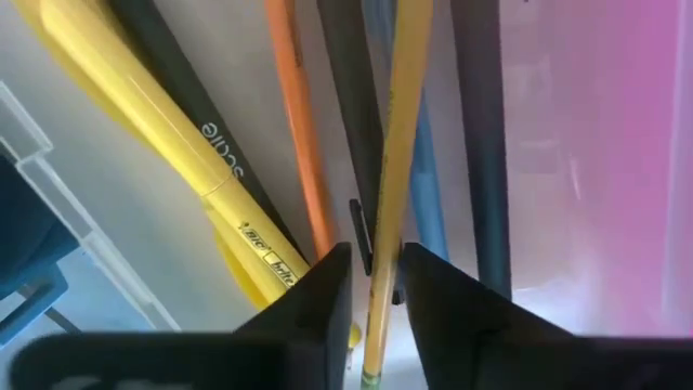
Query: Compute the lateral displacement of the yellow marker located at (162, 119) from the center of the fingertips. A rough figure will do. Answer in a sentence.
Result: The horizontal offset in the image from the tool tip to the yellow marker located at (162, 119) is 0.06 m left.
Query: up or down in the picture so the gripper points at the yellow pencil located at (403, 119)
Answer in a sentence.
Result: Aiming the end effector at the yellow pencil located at (403, 119) requires, in the camera image, a move up.
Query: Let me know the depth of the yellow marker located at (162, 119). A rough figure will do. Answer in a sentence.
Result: The camera sees the yellow marker located at (162, 119) at a depth of 0.09 m.
